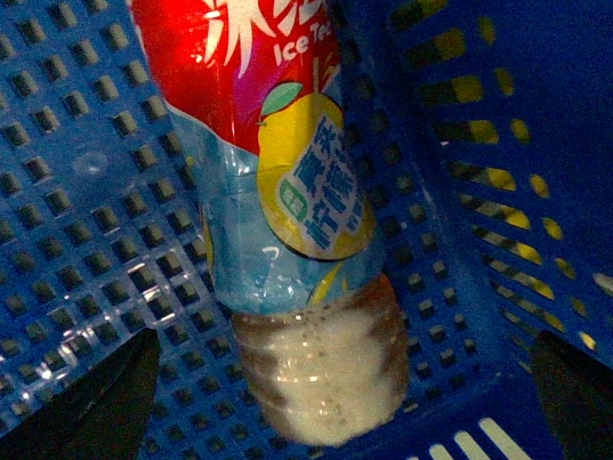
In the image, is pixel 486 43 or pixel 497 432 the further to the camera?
pixel 497 432

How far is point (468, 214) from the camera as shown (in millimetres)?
193

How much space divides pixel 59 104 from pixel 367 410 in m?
0.162

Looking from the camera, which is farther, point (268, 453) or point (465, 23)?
point (268, 453)

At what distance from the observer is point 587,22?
0.091 meters

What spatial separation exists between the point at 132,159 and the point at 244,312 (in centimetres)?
8.0

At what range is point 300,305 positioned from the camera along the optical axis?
0.146 m

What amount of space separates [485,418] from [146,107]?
20.6 centimetres

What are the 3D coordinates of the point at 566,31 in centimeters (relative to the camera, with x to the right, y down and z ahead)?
(5.5, -4.2, 9.7)

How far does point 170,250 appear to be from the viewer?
0.635ft

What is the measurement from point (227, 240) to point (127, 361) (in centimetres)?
6.3

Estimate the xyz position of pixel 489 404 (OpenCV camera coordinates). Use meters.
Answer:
(0.089, 0.085, 0.218)

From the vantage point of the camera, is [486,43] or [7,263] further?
[7,263]

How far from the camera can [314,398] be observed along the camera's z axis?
156 mm

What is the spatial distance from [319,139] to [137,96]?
0.084m

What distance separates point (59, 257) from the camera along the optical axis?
18.9 cm

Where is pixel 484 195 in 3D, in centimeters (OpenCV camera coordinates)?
(6.8, -1.3, 17.5)

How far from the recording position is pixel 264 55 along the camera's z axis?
0.123 metres

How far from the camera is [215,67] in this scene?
123 millimetres

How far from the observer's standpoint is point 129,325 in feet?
0.657

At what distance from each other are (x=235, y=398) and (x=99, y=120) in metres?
0.138
